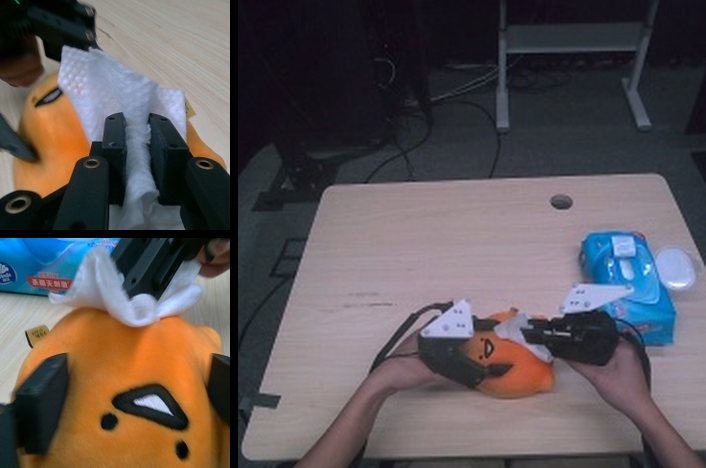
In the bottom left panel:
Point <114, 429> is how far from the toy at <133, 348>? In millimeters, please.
Around 42 mm.

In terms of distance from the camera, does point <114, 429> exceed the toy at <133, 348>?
no

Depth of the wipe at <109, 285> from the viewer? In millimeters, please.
It's roughly 97 mm from the lens.

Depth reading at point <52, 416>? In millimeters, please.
Its depth is about 70 mm.

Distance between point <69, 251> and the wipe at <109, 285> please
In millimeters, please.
That's roughly 175 mm.

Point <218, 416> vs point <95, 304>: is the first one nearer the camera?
yes

